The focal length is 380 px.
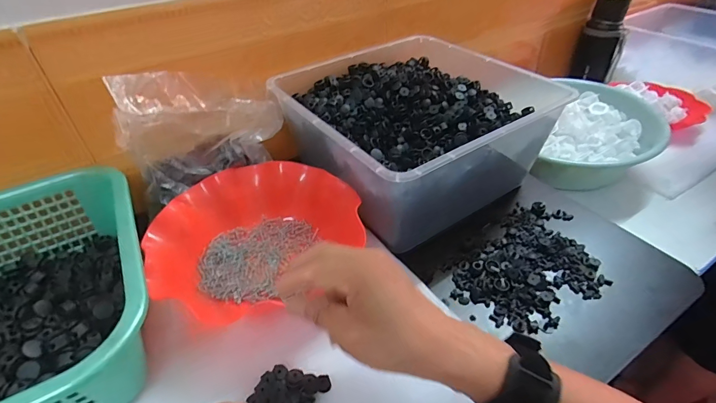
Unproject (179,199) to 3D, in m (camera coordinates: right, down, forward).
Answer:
(-0.211, -0.003, 0.453)

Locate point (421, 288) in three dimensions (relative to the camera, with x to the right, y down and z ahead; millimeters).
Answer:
(69, 94, 416)

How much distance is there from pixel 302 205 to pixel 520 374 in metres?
0.316

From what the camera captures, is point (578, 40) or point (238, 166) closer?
point (238, 166)

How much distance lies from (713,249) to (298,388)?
67.2 centimetres

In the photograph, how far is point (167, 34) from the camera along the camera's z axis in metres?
0.457

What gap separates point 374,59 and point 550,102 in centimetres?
27.1

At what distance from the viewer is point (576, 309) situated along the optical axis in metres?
0.407

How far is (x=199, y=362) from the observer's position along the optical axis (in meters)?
0.354

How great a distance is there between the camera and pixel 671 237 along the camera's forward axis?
648 millimetres

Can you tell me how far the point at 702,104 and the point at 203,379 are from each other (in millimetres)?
1048

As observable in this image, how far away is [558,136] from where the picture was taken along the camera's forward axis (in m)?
0.692

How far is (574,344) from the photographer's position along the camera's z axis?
38.1 cm

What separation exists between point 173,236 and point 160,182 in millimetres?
67

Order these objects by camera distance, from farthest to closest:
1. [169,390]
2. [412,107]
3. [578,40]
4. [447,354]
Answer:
[578,40] → [412,107] → [169,390] → [447,354]

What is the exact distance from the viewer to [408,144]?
1.668 ft

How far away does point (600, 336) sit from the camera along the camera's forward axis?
38.9cm

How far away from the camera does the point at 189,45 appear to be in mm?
473

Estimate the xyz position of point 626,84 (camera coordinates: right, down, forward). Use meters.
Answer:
(0.635, -0.278, 0.908)

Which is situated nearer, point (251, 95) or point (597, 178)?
point (251, 95)

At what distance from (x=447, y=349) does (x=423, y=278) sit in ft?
0.572

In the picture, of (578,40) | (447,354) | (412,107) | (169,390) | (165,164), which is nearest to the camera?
(447,354)

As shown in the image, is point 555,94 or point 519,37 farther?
point 519,37
